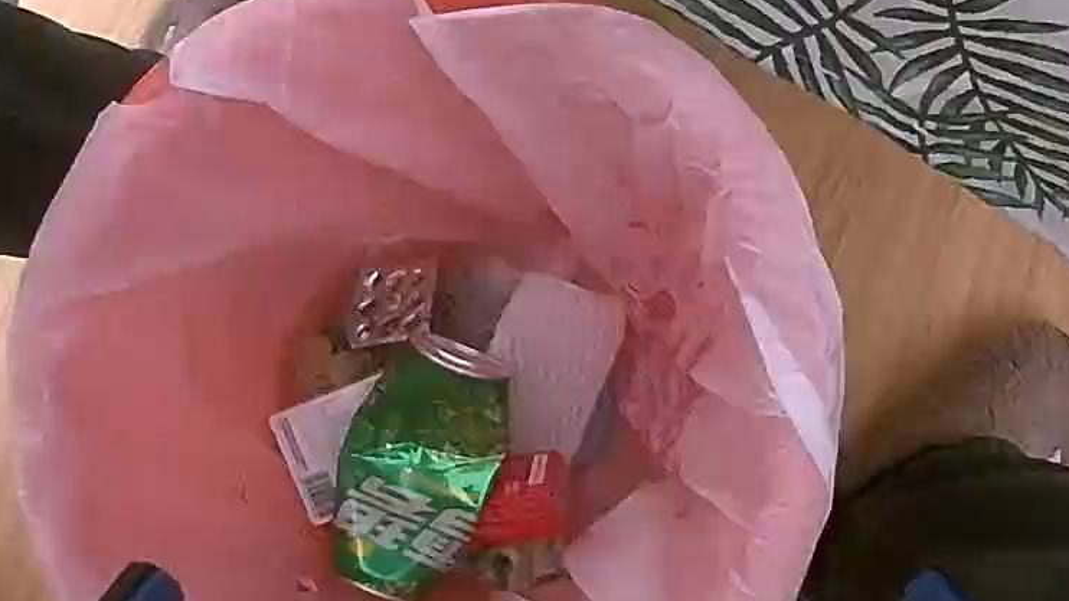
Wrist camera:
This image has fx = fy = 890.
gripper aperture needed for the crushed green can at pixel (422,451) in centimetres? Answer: 8.2
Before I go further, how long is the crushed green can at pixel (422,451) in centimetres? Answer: 14.0
